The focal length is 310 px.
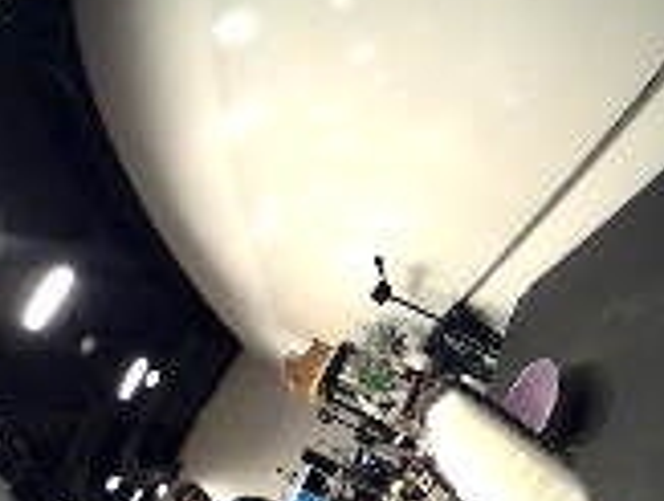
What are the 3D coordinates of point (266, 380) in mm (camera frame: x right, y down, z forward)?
(-1205, 2171, 5324)

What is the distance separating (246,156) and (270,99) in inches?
15.40

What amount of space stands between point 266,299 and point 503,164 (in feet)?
7.69

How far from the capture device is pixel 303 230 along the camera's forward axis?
1.64m

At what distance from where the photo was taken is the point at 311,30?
84.8 cm

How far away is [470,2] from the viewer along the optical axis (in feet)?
1.81

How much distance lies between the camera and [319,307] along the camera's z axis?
2244 millimetres

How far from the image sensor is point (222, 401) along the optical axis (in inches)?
202.17

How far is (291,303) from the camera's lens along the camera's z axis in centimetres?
251.4

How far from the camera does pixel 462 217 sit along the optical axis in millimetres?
975

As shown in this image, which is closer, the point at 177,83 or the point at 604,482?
the point at 604,482

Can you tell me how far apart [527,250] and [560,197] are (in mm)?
237

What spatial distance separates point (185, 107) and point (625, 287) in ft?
6.21

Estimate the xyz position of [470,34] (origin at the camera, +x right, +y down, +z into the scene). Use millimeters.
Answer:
(272, -504, 602)

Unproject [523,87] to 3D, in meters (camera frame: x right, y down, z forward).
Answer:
(0.407, -0.394, 0.601)

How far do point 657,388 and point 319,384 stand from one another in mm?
2350

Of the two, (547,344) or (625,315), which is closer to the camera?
(625,315)

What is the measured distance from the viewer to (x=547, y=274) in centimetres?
89.2

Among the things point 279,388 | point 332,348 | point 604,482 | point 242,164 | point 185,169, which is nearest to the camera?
point 604,482

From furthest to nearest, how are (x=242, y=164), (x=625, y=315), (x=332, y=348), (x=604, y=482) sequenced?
(x=332, y=348)
(x=242, y=164)
(x=625, y=315)
(x=604, y=482)

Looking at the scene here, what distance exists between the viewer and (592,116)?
1.733 ft

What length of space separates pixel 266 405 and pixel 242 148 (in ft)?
15.50

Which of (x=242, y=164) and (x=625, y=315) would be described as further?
(x=242, y=164)
